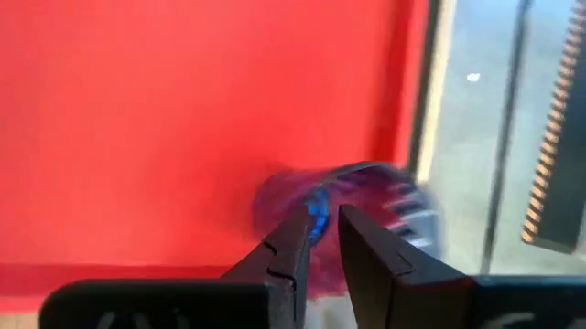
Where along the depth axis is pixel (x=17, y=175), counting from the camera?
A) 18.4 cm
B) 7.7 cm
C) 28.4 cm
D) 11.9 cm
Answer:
A
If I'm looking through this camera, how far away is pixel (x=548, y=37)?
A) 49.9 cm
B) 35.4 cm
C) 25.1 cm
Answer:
B
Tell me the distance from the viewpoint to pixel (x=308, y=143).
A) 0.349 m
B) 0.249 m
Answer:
B
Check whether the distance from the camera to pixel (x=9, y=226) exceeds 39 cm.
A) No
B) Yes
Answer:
A
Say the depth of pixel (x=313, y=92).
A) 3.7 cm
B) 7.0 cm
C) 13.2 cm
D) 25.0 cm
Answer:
D
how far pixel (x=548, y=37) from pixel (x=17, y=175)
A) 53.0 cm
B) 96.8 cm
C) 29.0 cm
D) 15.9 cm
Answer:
A
